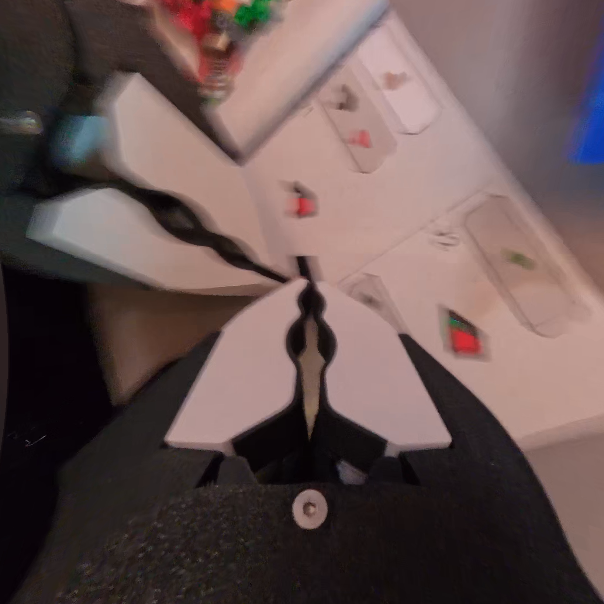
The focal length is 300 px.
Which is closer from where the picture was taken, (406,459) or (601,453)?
(406,459)

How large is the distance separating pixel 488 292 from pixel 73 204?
0.498ft

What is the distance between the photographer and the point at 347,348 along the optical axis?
3.45 inches

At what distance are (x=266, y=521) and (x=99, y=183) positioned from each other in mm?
120

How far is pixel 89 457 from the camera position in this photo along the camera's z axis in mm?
230

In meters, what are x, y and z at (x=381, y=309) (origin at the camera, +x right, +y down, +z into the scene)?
(0.036, 0.004, 0.131)

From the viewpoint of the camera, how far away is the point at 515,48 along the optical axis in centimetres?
10.5

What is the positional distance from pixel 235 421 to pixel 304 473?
0.10m

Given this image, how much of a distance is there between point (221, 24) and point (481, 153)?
0.498 ft

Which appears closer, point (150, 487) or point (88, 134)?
point (150, 487)

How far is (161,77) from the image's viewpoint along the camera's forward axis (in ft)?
0.32

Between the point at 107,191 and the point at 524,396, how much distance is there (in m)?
0.17

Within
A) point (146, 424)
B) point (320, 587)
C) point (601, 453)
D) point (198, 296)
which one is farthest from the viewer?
point (198, 296)

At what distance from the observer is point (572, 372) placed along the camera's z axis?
98 mm

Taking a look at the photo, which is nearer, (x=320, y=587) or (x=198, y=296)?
(x=320, y=587)

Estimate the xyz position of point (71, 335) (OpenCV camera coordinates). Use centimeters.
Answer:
(-18.7, 2.8, 25.4)

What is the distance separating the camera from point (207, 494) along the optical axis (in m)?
0.05

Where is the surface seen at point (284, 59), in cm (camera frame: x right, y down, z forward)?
(-0.8, -12.5, 15.6)

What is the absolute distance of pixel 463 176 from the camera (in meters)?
0.11

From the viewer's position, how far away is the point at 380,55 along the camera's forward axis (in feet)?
0.43

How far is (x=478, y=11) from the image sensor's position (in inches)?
4.38

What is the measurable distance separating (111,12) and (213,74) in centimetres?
10.3

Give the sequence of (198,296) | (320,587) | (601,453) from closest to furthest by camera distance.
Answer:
1. (320,587)
2. (601,453)
3. (198,296)
